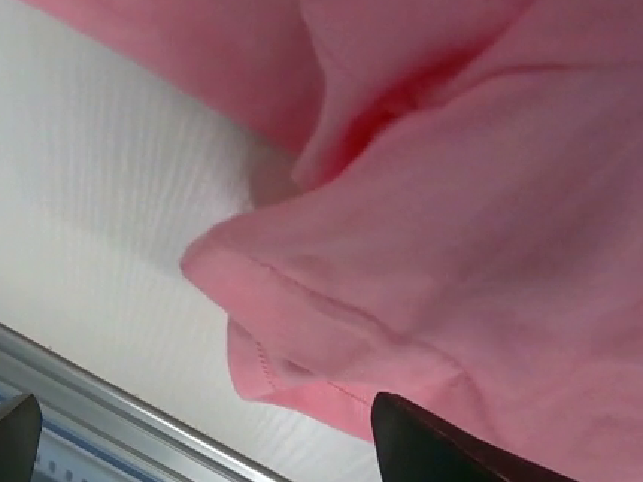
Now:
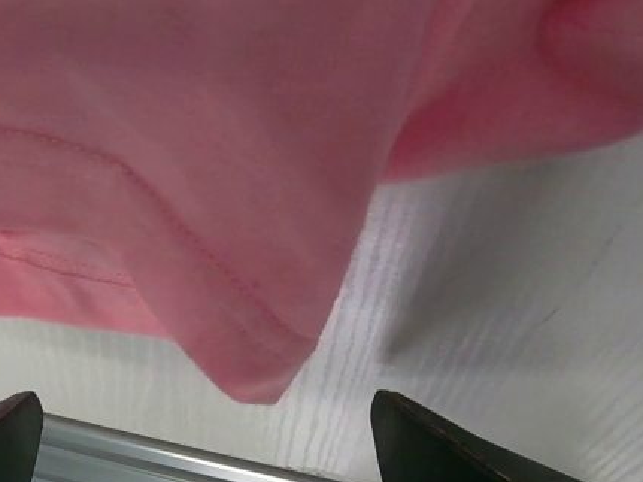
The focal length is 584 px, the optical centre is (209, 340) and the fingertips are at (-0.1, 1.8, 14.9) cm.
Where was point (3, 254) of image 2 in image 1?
[334, 385]
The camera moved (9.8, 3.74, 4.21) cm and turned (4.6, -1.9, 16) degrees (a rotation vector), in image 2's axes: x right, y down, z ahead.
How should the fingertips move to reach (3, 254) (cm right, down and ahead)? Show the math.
Same point in image 1: (334, 385)
Lens distortion: small
With the camera's turn undone = (334, 385) rotated by (-4.6, 1.9, -16) degrees = (369, 393)
Shift in x = 369 - 3 = 366 px
Pixels from centre = 369 - 209 = 160 px
Depth = (focal length * move right - pixels from centre * move ahead) / shift = (584 * 9.8 - 160 * 4.21) / 366 = (5723.2 - 673.6) / 366 = 5049.6 / 366 = 13.8 cm
Right of the camera = (x - centre x) * depth / focal length = (3 - 209) * 13.8 / 584 = -4.9 cm
Down from the camera = (y - centre y) * depth / focal length = (254 - 340) * 13.8 / 584 = -2.0 cm
Offset = (right, down, depth) - fingertips = (-4.9, -2.0, 13.8) - (-0.1, 1.8, 14.9) = (-4.8, -3.8, -1.1) cm
Would closing now pinch that exact spot? no
